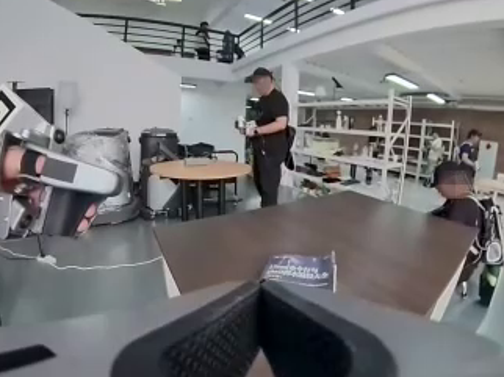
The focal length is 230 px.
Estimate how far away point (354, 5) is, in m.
2.969
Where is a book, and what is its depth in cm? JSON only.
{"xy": [298, 271], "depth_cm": 56.9}
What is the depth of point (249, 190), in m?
4.127
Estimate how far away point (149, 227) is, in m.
2.512
